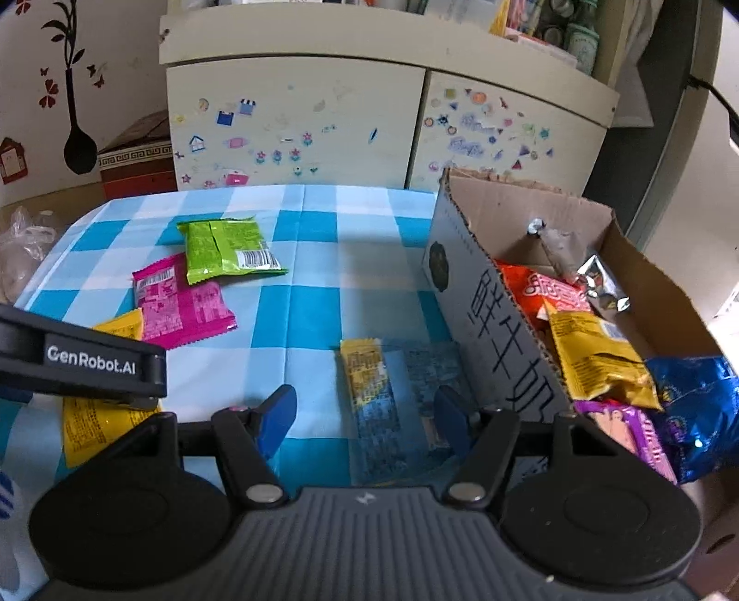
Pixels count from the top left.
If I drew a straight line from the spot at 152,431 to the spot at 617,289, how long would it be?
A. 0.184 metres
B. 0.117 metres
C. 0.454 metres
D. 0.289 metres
D
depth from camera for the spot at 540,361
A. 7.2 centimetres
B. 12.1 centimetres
B
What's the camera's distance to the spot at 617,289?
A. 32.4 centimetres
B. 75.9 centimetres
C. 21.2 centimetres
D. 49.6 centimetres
C
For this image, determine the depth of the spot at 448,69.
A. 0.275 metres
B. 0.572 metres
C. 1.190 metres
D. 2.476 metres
A
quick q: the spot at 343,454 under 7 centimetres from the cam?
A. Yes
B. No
B
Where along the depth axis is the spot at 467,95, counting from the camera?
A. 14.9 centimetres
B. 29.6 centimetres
B
